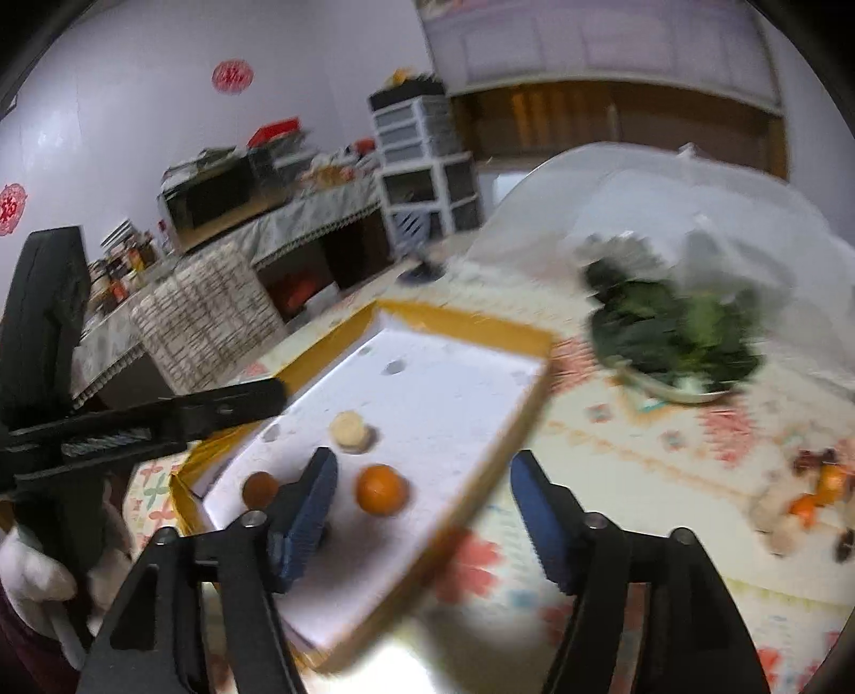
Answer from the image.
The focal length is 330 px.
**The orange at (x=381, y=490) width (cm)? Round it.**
4 centimeters.

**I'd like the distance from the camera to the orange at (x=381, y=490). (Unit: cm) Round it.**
20 centimeters.

